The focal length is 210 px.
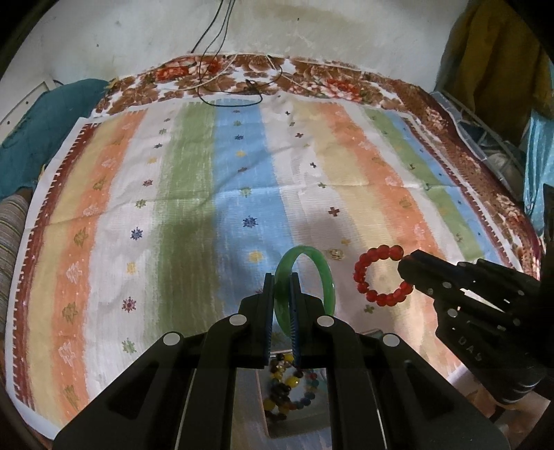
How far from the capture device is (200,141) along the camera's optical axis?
0.425 metres

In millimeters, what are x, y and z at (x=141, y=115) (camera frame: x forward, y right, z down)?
(467, -416, -337)

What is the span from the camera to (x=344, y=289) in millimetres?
289

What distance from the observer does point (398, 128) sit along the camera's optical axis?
0.638 meters

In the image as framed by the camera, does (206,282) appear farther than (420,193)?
No

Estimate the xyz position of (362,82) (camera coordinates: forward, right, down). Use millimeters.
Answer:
(740, 365, -658)

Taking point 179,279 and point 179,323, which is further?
point 179,279

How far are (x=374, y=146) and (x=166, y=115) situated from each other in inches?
23.26

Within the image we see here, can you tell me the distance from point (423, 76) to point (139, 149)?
1.408 metres

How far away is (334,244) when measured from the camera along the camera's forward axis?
0.327 metres

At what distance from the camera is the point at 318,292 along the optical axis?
0.282 metres

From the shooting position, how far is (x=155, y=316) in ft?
0.733

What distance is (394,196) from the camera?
0.415 metres

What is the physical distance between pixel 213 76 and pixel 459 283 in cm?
87.8

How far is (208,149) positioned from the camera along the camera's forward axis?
0.413m

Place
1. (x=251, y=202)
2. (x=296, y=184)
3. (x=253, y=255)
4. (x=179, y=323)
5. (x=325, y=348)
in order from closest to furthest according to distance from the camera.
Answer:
(x=325, y=348) → (x=179, y=323) → (x=253, y=255) → (x=251, y=202) → (x=296, y=184)

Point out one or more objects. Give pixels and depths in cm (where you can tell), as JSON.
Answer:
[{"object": "green bangle", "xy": [324, 273]}, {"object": "striped cloth", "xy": [194, 194], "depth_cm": 34.5}, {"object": "bracelet", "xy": [377, 273]}]

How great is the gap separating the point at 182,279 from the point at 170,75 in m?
0.802
